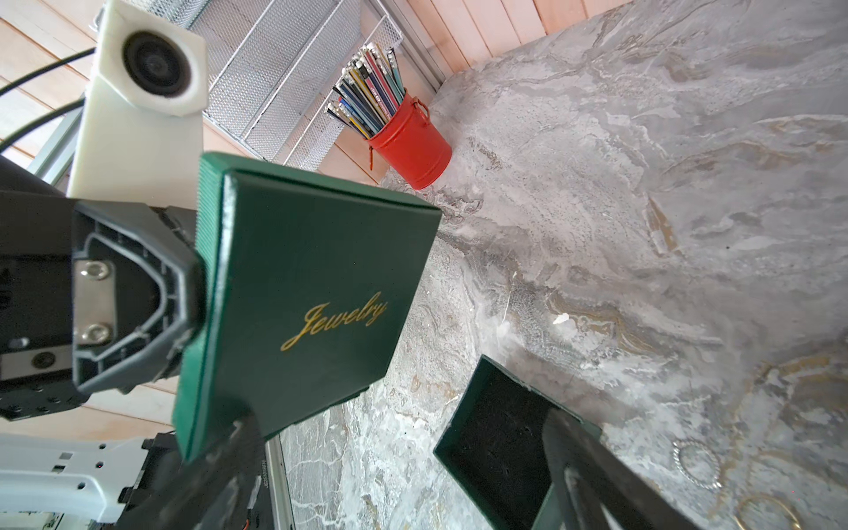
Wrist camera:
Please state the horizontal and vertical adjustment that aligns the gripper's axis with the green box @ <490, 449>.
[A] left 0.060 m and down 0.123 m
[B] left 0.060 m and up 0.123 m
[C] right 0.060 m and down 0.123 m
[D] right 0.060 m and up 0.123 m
[C]
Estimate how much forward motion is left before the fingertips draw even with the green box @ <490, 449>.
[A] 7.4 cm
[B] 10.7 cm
[A]
